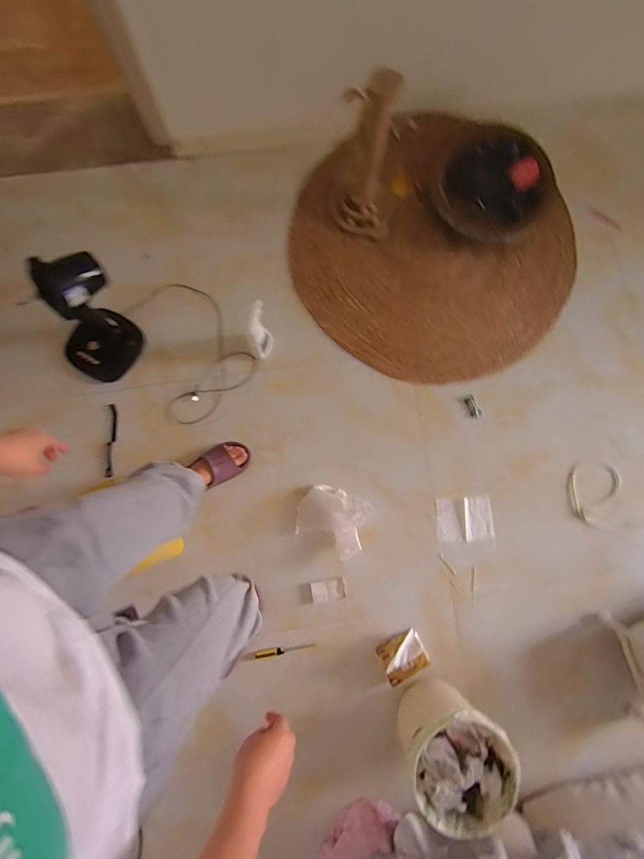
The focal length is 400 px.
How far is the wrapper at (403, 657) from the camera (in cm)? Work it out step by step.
Opposite edges: (384, 672), (426, 650)
Real size ≈ 13.3 cm
Size in pixels = sqrt((426 - 384)^2 + (672 - 650)^2) = 47 px
Distance = focal length * real size / size in pixels = 400 * 13.3 / 47 = 113.2 cm
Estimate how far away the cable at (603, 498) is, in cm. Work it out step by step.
Opposite edges: (593, 462), (593, 526)
Real size ≈ 20.1 cm
Size in pixels = 526 - 462 = 64 px
Distance = focal length * real size / size in pixels = 400 * 20.1 / 64 = 125.6 cm
